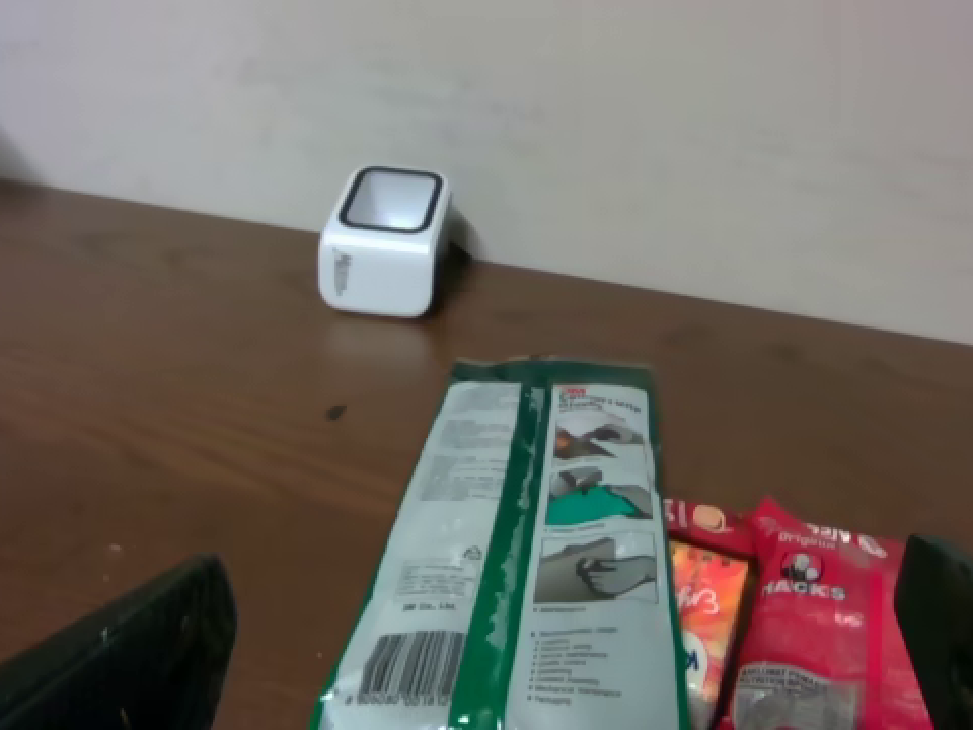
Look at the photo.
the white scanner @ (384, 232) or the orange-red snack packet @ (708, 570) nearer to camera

That's the orange-red snack packet.

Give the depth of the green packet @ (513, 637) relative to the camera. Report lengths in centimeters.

I'd say 25.4 cm.

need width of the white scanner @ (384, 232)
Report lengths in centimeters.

Just about 9.3 cm.

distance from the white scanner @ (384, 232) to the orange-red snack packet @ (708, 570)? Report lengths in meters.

The distance is about 0.347 m.

